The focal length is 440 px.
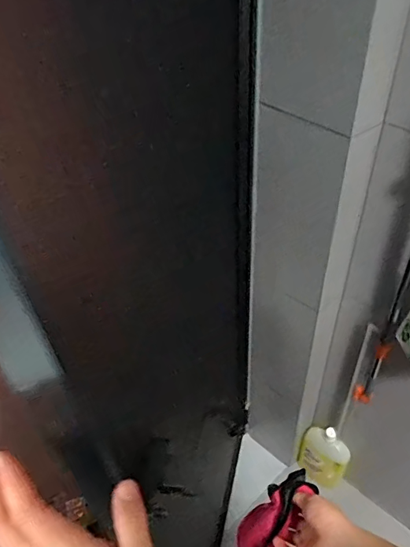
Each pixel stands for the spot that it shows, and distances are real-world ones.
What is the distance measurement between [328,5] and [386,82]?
0.501 ft

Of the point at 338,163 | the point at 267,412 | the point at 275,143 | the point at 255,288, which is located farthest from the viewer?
the point at 267,412

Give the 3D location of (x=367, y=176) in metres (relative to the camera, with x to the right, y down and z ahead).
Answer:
(0.325, -0.186, 0.878)

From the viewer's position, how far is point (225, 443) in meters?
1.488

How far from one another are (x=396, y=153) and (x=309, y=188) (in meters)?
0.174

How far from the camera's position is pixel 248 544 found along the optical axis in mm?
567

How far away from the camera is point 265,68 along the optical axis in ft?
2.848

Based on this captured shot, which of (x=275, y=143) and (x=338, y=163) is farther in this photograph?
(x=275, y=143)

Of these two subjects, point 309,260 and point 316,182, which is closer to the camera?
point 316,182

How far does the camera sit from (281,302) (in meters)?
1.112

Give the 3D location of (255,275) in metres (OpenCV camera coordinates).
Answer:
(0.133, 0.011, 1.127)

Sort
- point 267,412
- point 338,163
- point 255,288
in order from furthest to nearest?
point 267,412
point 255,288
point 338,163

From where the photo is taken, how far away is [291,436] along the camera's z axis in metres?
1.434

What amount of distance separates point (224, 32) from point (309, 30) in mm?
142

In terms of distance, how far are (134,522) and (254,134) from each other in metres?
0.781

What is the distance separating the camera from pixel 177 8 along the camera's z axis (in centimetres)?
83.6

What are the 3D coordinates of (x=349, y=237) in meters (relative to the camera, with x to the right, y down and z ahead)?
(0.316, -0.073, 0.942)

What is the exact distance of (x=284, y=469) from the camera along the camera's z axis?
4.886ft

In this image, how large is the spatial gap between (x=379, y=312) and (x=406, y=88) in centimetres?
44.6

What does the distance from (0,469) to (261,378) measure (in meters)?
1.133

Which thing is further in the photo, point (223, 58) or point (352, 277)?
point (352, 277)

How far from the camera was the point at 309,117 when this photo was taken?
81.3 centimetres

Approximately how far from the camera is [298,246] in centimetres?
99.0
